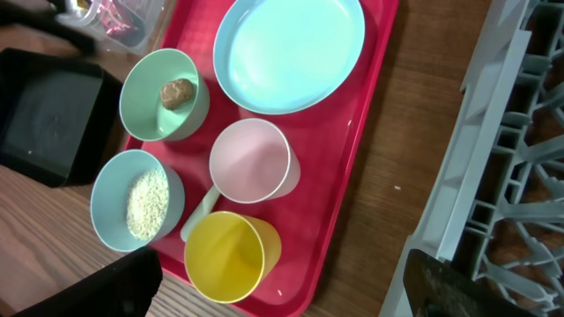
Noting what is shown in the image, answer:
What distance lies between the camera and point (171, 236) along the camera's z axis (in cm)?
35.8

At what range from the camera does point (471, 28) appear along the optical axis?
29.4cm

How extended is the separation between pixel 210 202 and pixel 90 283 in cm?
27.4

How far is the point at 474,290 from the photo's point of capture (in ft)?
0.214

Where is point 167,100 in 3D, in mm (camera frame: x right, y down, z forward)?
(-144, -74, 368)

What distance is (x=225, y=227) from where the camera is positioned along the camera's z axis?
0.286m

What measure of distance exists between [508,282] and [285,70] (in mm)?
288

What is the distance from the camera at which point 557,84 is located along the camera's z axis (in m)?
0.253

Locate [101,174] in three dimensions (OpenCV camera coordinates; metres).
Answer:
(-0.219, 0.021, 0.351)

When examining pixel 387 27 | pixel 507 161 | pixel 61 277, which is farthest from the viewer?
pixel 61 277

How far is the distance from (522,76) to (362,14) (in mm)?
161

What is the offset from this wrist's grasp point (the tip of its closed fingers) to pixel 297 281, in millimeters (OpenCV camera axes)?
(19, 96, 206)

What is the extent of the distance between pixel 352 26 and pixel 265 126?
0.174 metres

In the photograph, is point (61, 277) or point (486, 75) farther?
point (61, 277)

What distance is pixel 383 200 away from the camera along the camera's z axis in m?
0.291

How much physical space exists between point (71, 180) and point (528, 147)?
1.710 feet

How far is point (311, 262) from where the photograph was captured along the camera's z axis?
29.8cm

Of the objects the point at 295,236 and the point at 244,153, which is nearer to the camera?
the point at 244,153

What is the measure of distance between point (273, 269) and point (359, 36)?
10.65 inches

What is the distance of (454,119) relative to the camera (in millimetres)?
284

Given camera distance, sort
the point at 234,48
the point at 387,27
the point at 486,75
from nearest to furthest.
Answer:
the point at 486,75, the point at 387,27, the point at 234,48

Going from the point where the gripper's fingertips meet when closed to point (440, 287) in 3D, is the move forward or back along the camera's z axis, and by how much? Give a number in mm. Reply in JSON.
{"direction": "back", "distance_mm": 21}

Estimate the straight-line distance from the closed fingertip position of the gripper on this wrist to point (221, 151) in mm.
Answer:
180

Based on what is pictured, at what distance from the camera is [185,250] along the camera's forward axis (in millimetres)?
251

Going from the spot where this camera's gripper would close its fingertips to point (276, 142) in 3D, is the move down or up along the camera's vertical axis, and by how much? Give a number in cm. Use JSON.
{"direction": "up", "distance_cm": 4.8}

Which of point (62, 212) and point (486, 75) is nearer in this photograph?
point (486, 75)

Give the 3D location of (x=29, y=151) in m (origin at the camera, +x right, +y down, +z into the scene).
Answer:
(-0.418, -0.010, 0.474)
